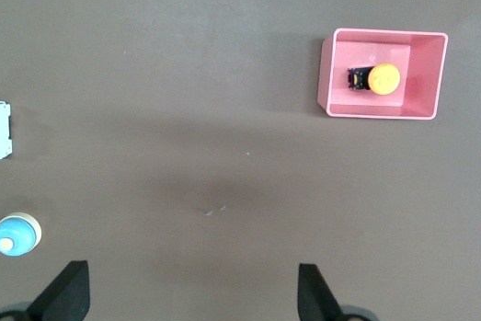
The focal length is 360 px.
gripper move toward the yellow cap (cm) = right by 21.5, up by 10.9 and forward by 28.3
